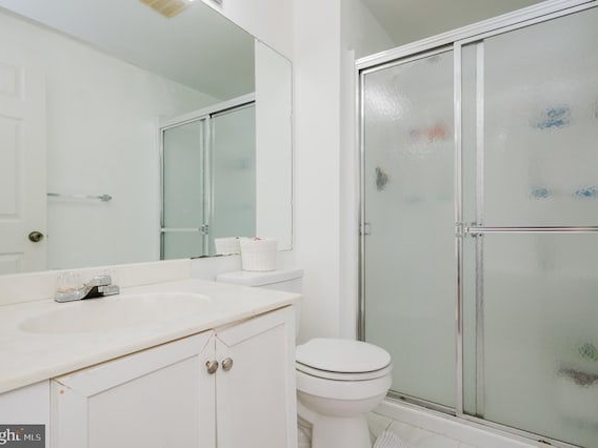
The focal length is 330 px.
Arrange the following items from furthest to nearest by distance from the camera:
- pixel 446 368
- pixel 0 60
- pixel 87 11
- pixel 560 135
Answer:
pixel 446 368 > pixel 560 135 > pixel 87 11 > pixel 0 60

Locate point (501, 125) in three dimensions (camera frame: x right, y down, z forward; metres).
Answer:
(0.92, -0.45, 1.47)

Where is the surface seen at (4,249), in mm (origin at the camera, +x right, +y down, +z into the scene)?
(-830, 73, 962)

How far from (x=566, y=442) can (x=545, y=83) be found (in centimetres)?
151

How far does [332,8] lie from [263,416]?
1997 mm

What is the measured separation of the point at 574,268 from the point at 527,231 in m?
0.22

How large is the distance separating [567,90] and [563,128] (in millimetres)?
153

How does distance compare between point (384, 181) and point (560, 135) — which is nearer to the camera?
point (560, 135)

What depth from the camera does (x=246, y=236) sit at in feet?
5.75

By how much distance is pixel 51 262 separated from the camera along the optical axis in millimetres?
1048

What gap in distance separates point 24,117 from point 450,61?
1.75m

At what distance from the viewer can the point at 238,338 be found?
86 cm

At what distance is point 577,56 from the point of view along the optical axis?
4.31 feet

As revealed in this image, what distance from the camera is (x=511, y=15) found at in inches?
56.8

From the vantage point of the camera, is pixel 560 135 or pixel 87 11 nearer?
pixel 87 11

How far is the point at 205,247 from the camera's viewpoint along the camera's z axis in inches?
59.5

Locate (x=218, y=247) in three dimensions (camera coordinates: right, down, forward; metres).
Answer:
(-0.38, 0.11, 1.58)

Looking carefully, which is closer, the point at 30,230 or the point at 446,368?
the point at 30,230

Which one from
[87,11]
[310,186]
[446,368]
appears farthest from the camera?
[310,186]

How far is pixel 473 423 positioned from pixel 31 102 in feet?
7.01

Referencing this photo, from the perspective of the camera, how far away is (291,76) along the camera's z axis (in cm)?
201

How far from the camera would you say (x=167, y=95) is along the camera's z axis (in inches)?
53.7

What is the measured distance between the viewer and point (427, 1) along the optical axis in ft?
6.60
